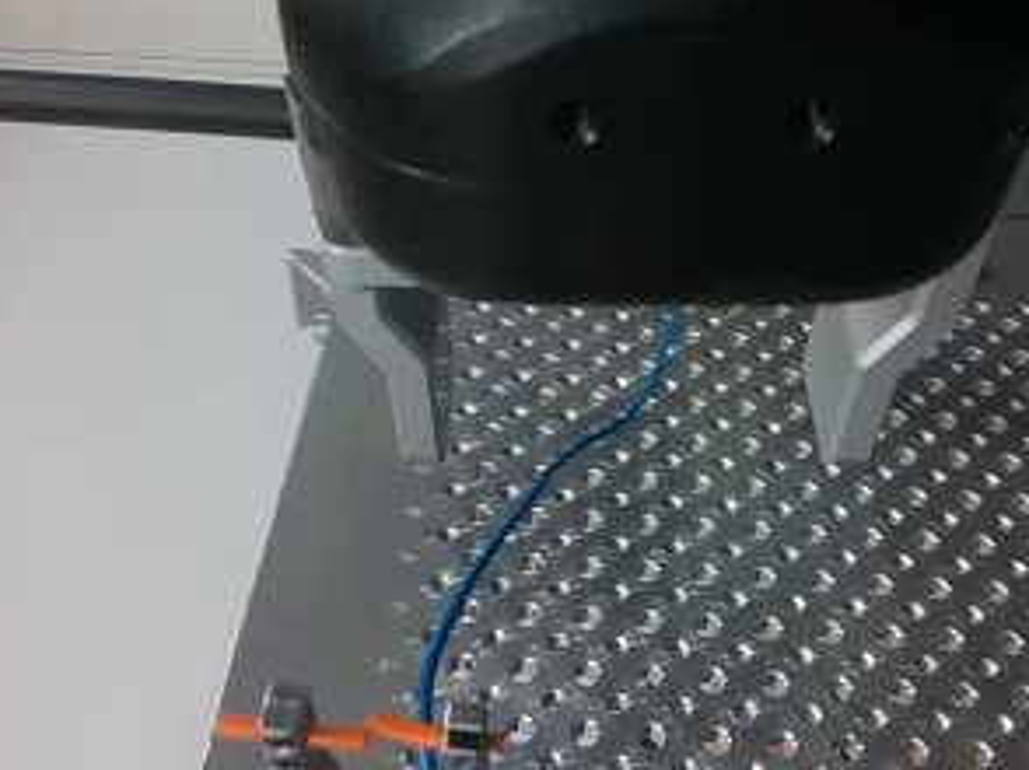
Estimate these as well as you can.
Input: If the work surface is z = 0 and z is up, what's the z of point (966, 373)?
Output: Approx. 0 centimetres
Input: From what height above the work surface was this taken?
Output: Approx. 31 centimetres
